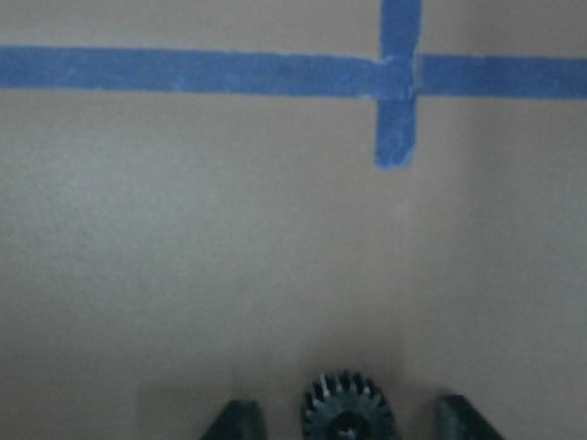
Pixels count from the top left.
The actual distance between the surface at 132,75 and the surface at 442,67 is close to 2.9 inches.
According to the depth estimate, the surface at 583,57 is 5.5 inches from the camera.
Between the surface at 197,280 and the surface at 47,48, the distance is 2.6 inches.
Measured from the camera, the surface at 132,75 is 5.4 inches away.
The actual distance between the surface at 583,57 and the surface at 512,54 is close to 0.7 inches.
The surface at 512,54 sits 5.5 inches from the camera.
